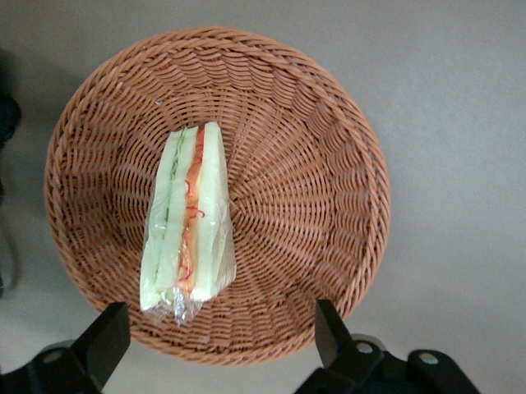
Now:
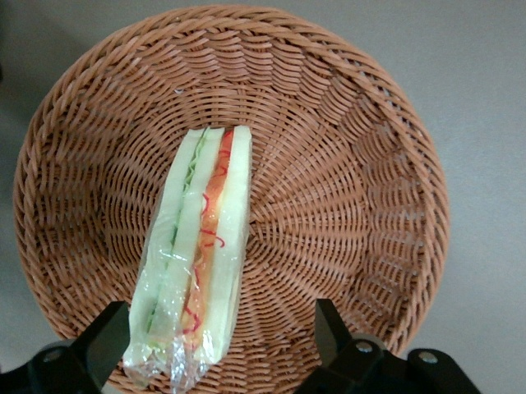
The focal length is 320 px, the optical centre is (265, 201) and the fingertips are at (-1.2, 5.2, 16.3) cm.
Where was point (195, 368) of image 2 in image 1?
[192, 305]
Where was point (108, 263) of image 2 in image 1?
[127, 251]
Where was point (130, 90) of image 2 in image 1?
[119, 108]
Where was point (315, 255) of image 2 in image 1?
[290, 219]
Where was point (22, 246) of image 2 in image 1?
[58, 244]
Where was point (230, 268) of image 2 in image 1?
[211, 231]
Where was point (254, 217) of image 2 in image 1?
[235, 194]
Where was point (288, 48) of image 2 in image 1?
[234, 54]
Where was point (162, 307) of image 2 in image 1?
[162, 265]
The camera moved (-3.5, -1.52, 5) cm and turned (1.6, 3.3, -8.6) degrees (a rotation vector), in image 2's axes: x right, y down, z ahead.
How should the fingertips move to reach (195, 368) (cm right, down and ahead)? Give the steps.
In image 1: (192, 305)
Lens distortion: small
Without the rotation = (192, 305) rotated by (-1.6, -3.3, 8.6) degrees = (156, 303)
Parallax in y = 303 - 368 = -65 px
Pixels from centre = 303 - 201 = 102 px
Depth = (focal length · move down - pixels from centre · move ahead) / parallax = (320 · (-1.52) - 102 · 5) / (-65) = (-486.4 - 510) / (-65) = -996.4 / (-65) = 15.3 cm
Right of the camera = (x - centre x) · depth / focal length = (195 - 265) · 15.3 / 320 = -3.3 cm
Down from the camera = (y - centre y) · depth / focal length = (368 - 201) · 15.3 / 320 = 8.0 cm
From the fingertips = (right, down, depth) - fingertips = (-3.3, 8.0, 15.3) - (-1.2, 5.2, 16.3) = (-2.1, 2.8, -1.0) cm
Would closing now pinch that exact spot? no
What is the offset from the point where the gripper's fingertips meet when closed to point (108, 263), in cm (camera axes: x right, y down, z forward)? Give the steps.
In image 1: (127, 251)
Lens distortion: small
Without the rotation = (127, 251) rotated by (-1.6, -3.3, 8.6) degrees = (97, 238)
Parallax in y = 238 - 263 = -25 px
Pixels from centre = 238 - 201 = 37 px
Depth = (focal length · move down - pixels from centre · move ahead) / parallax = (320 · (-1.52) - 37 · 5) / (-25) = (-486.4 - 185) / (-25) = -671.4 / (-25) = 26.9 cm
Right of the camera ≈ -13.3 cm
Down from the camera ≈ 5.2 cm
From the fingertips = (right, down, depth) - fingertips = (-13.3, 5.2, 26.9) - (-1.2, 5.2, 16.3) = (-12.1, 0.0, 10.6) cm
Would closing now pinch that exact spot? no
